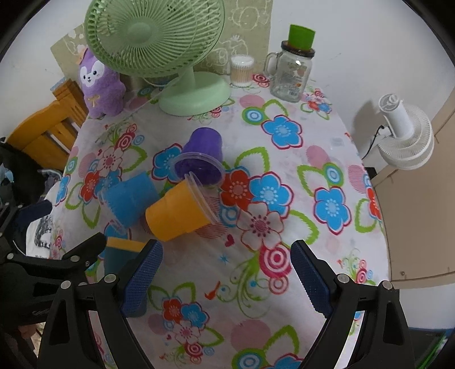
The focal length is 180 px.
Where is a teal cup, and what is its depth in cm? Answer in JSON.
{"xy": [121, 255], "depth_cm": 18.6}
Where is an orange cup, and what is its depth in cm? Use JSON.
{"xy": [179, 211], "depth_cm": 20.2}
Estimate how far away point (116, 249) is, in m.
0.19
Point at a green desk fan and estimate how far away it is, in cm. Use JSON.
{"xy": [182, 54], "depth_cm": 19.0}
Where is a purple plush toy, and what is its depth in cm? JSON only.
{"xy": [99, 85], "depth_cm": 28.1}
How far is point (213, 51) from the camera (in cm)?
34.5
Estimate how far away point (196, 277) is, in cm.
22.8
